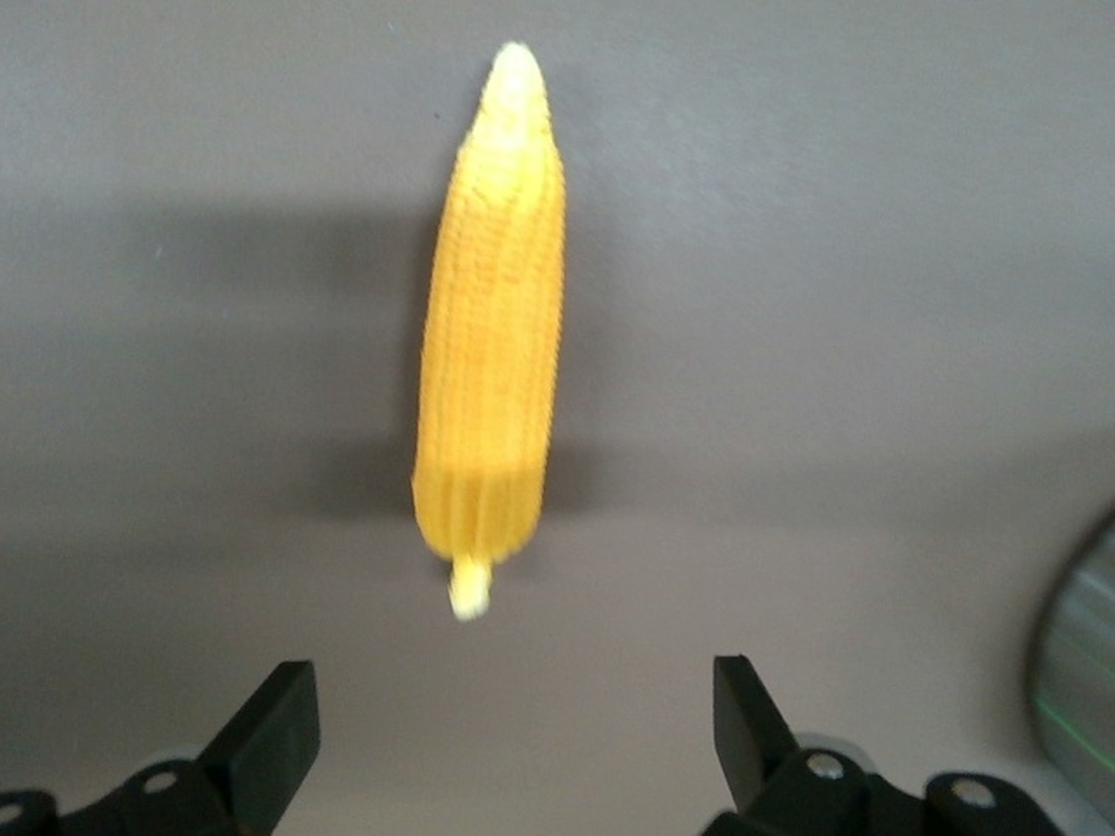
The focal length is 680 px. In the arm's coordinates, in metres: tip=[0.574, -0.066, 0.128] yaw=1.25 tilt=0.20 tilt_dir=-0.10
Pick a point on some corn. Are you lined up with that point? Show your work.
Corn: pixel (493, 317)
Where the gripper would land: (518, 507)
Gap right in the picture ≈ -0.007 m
Gap up in the picture ≈ 0.071 m
Picture right, in the arm's axes = (cos(yaw), sin(yaw)) = (cos(1.25), sin(1.25)) = (0.315, 0.949)
Picture up, in the arm's axes = (-sin(yaw), cos(yaw)) = (-0.949, 0.315)
Move = gap right × picture right + gap up × picture up = -0.007 × (0.315, 0.949) + 0.071 × (-0.949, 0.315) = (-0.070, 0.016) m
Goal = tip + move = (0.574, -0.066) + (-0.070, 0.016) = (0.504, -0.050) m
Length of the move = √((-0.070)² + 0.016²) = 0.072 m
Lined up (within 0.02 m)? 0.072 ≥ 0.02, so no
